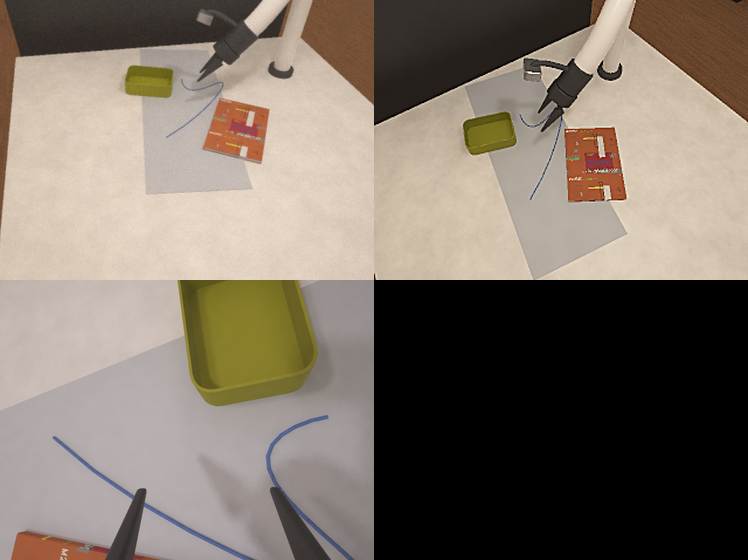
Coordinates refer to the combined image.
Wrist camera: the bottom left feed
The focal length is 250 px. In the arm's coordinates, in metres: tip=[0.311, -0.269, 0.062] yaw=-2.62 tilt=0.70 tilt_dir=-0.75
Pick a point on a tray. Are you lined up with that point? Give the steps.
Tray: at (245, 332)
Where the gripper would land if lowered straight down: (224, 486)
Gap right in the image ≈ 0.031 m
Gap up in the image ≈ 0.156 m
Image right, in the arm's axes = (cos(yaw), sin(yaw)) = (cos(-2.62), sin(-2.62)) = (-0.867, -0.498)
Image up, in the arm's axes = (-sin(yaw), cos(yaw)) = (0.498, -0.867)
Move = gap right × image right + gap up × image up = 0.031 × (-0.867, -0.498) + 0.156 × (0.498, -0.867) = (0.051, -0.151) m
New position = tip + move = (0.311, -0.269) + (0.051, -0.151) = (0.362, -0.420) m
Distance to move = √(0.051² + (-0.151)²) = 0.159 m
Lined up (within 0.02 m)? 0.159 ≥ 0.02, so no
